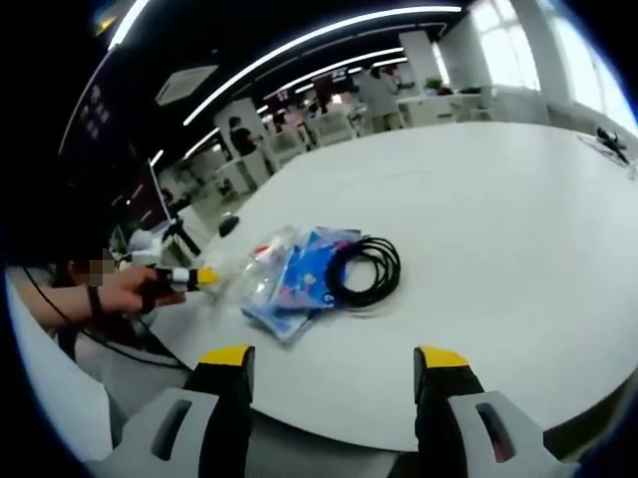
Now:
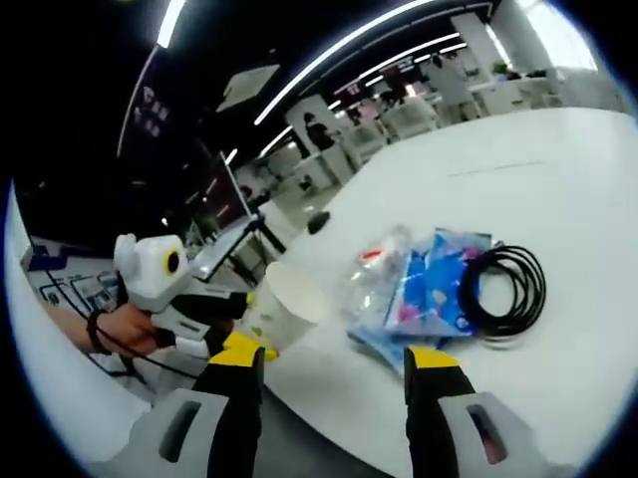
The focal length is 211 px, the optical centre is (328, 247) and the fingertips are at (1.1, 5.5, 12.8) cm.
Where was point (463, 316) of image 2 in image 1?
[329, 293]
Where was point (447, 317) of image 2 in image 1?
[315, 294]
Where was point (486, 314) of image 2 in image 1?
[349, 290]
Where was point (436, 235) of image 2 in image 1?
[312, 232]
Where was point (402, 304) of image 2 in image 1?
[281, 286]
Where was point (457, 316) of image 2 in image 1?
[324, 293]
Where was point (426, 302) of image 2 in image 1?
[297, 282]
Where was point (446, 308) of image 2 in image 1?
[315, 287]
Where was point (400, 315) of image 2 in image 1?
[279, 294]
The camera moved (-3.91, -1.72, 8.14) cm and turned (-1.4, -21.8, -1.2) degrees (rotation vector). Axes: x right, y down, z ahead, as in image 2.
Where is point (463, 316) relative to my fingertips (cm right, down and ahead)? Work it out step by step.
Same point in image 1: (329, 293)
Lens distortion: too large to triangulate
Estimated depth ≈ 18.8 cm
Right of the camera ≈ 14.6 cm
Down from the camera ≈ 7.5 cm
From the fingertips = (right, down, depth) - fingertips = (14.6, 7.5, 18.8) - (1.1, 5.5, 12.8) = (13.5, 2.0, 6.0) cm
If I closed now, would that point be between the fingertips? no
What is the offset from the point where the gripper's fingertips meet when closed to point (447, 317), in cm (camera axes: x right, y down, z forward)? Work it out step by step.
Same point in image 1: (315, 294)
Lens distortion: too large to triangulate
Estimated depth ≈ 19.4 cm
Right of the camera ≈ 12.8 cm
Down from the camera ≈ 7.5 cm
From the fingertips = (right, down, depth) - fingertips = (12.8, 7.5, 19.4) - (1.1, 5.5, 12.8) = (11.7, 2.0, 6.6) cm
If I closed now, would that point be between the fingertips? no
